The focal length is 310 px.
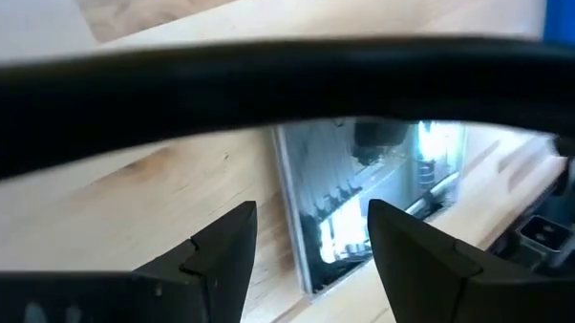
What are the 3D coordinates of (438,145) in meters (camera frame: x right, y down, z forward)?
(0.118, -0.012, 0.240)

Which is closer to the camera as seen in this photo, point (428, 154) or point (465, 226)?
point (428, 154)

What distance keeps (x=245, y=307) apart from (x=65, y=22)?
16.3 cm

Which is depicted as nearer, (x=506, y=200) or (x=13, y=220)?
(x=13, y=220)

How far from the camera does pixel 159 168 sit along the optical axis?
132 mm

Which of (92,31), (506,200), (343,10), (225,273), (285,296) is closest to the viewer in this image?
(225,273)

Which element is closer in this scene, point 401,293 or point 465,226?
point 401,293

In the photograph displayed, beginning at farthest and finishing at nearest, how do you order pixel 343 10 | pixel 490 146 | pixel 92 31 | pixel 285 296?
pixel 490 146
pixel 285 296
pixel 343 10
pixel 92 31

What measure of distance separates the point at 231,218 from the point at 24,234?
0.275 ft

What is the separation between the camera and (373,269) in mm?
249

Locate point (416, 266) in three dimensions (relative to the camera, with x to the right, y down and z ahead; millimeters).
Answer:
(31, 25, 74)

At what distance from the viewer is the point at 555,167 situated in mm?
412

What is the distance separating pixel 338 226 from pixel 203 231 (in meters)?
0.13

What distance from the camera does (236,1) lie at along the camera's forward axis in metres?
0.13

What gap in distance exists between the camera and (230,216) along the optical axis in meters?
0.09

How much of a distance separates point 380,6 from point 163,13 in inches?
4.62

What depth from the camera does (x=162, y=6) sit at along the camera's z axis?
11.4cm

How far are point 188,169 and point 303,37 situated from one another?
83mm

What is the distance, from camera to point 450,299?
6.2cm

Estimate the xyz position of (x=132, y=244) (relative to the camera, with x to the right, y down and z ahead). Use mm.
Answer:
(-68, 36, 134)

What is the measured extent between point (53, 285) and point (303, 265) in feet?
0.54

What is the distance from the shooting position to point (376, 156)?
0.20m

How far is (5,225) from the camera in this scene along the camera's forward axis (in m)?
0.11
